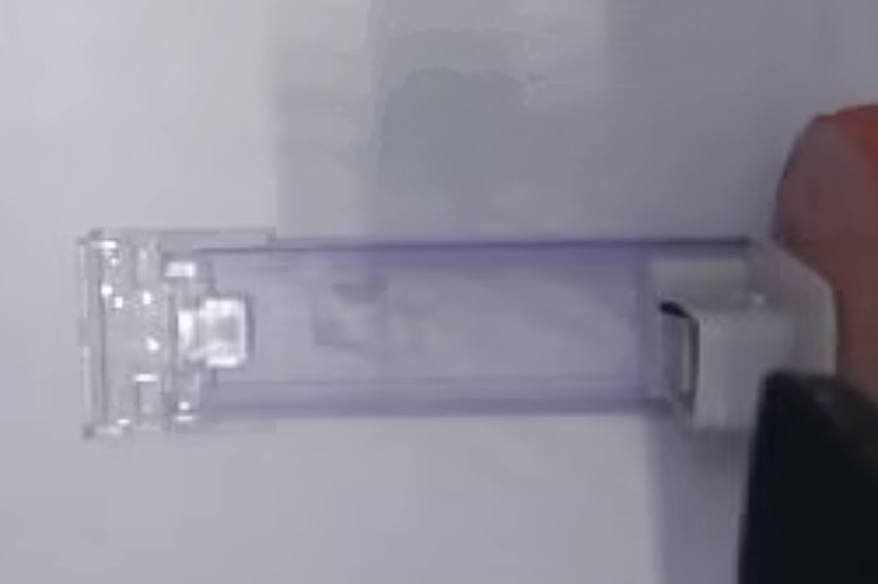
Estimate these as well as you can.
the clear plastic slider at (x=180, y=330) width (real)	3 cm.
